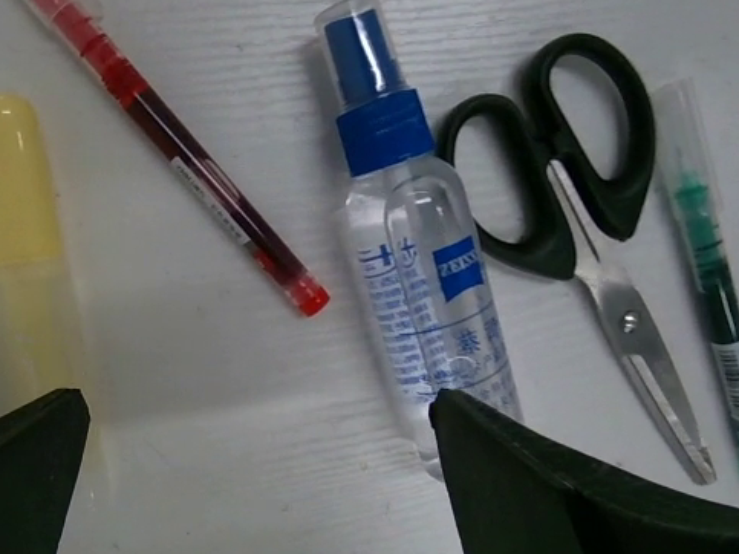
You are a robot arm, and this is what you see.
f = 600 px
Which side of the scissors is the midpoint between the blue-capped bottle at [409, 228] and the scissors, left or right?
[A] right [B] left
B

Drawing a vertical line through the blue-capped bottle at [409, 228], how many of the scissors and the blue-capped bottle at [409, 228] lie strictly to its left in the picture: none or one?
[A] one [B] none
B

